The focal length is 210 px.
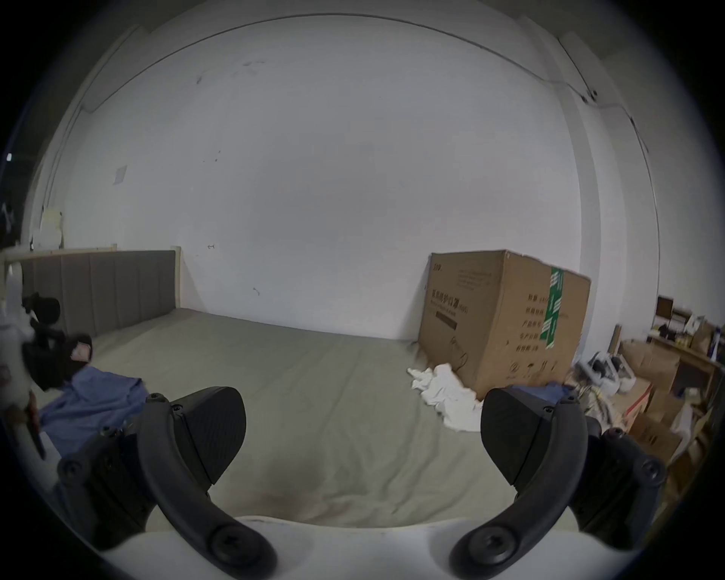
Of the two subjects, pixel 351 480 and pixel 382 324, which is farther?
pixel 382 324

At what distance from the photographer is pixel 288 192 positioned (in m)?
1.040

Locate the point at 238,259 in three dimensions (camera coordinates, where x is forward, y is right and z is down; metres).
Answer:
(1.078, -0.701, -0.174)

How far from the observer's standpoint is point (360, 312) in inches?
45.25

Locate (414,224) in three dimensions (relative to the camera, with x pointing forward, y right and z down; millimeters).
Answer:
(1097, 283, -358)

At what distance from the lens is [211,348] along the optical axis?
68.9 cm

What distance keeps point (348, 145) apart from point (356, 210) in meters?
0.390

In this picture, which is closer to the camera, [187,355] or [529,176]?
[187,355]

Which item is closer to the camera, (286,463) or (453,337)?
(286,463)

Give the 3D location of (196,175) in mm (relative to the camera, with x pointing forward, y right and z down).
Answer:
(977, -1060, -738)

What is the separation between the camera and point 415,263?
113.0 centimetres

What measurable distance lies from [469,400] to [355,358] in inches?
18.70

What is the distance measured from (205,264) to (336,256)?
31.95 inches

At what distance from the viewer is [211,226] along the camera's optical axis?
3.406 ft

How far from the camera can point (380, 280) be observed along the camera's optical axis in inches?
44.62

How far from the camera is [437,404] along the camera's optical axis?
558 millimetres

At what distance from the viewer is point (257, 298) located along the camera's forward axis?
111.1cm

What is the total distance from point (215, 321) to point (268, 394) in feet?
2.331

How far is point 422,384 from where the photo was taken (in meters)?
0.671

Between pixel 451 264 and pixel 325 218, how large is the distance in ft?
2.185

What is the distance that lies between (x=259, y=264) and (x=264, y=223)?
0.746 ft

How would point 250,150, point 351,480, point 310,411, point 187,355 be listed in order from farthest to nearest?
point 250,150
point 187,355
point 310,411
point 351,480

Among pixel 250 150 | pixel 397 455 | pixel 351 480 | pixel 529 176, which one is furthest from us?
pixel 529 176
